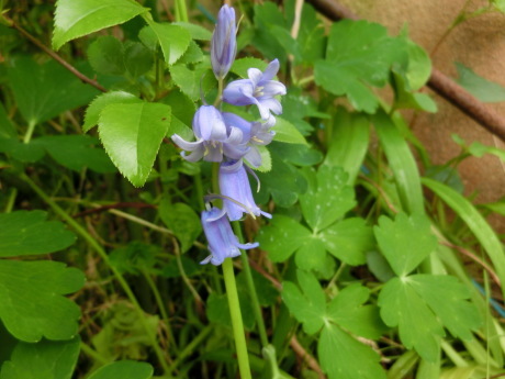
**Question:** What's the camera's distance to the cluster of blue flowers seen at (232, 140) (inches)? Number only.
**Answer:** 8.6

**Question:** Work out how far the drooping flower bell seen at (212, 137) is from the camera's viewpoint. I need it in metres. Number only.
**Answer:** 0.218

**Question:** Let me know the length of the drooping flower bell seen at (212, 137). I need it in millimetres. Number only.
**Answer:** 22

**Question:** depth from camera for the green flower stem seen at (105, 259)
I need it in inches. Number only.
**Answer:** 12.7

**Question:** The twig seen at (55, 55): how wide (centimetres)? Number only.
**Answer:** 0.2

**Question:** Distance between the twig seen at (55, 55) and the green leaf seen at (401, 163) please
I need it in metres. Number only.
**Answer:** 0.172

